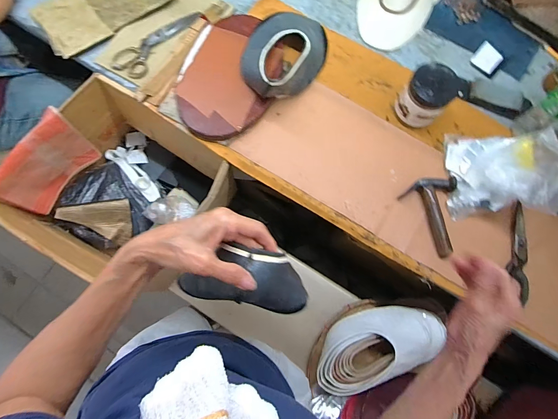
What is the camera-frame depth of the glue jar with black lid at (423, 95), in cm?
60.4
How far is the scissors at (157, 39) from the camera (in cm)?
67.4
